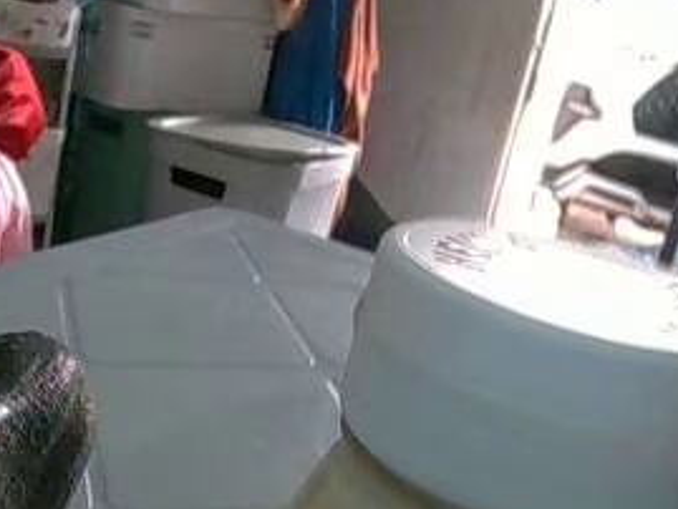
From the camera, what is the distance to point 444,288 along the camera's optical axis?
7.8 centimetres

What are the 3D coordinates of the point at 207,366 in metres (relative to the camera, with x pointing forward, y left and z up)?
(0.425, 0.054, -0.047)

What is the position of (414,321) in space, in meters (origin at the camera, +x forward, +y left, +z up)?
(0.081, -0.006, -0.005)

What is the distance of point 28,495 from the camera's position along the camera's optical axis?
83 mm

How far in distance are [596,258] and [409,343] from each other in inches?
0.90

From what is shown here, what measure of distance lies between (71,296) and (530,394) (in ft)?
1.363

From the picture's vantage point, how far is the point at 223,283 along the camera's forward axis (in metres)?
0.534

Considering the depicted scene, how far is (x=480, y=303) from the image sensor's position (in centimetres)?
7.7

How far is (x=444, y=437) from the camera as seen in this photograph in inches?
3.15

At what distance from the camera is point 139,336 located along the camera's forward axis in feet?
1.442

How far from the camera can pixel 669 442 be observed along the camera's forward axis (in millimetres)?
77

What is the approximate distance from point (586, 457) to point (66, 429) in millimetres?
45

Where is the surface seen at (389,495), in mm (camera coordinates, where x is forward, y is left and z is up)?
(85, -4, -20)

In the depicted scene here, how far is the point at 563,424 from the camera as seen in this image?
77 mm

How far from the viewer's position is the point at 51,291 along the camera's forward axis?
1.541ft

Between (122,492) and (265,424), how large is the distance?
0.259 ft
